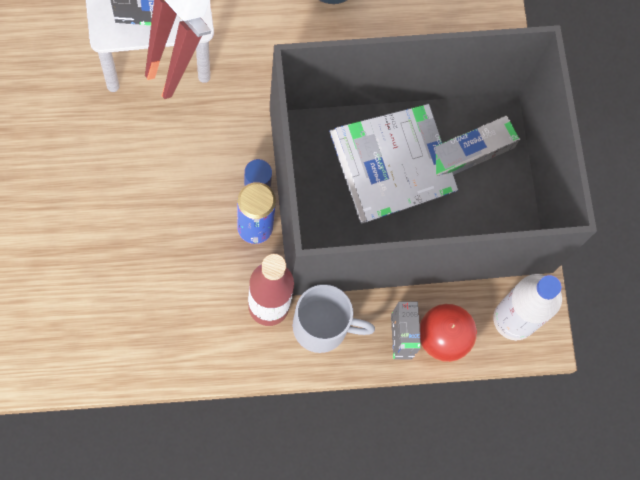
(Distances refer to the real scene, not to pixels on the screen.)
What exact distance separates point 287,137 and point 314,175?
22.4cm

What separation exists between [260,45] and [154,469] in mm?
1006

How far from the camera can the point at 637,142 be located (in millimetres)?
2680

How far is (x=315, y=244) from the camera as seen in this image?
1.725 meters

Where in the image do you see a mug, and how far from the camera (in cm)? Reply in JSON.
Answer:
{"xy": [325, 319], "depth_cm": 169.3}

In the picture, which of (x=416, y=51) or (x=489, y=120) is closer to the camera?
(x=416, y=51)

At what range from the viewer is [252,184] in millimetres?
1607

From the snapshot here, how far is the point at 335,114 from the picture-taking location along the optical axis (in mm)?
1786

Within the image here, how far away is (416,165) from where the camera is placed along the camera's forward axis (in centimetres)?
170.6

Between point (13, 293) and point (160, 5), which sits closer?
point (160, 5)

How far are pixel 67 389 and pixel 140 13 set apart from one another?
539 mm

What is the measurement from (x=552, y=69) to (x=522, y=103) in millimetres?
167

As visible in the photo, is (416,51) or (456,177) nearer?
(416,51)

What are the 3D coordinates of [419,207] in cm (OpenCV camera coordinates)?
(15.1, -4.9, 175.3)

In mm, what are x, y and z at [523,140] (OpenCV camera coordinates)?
(315, -154, 1796)

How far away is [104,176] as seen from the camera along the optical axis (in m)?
1.735

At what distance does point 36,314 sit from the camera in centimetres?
167.0

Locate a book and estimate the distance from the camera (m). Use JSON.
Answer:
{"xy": [391, 162], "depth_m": 1.674}

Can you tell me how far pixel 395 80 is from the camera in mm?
1715
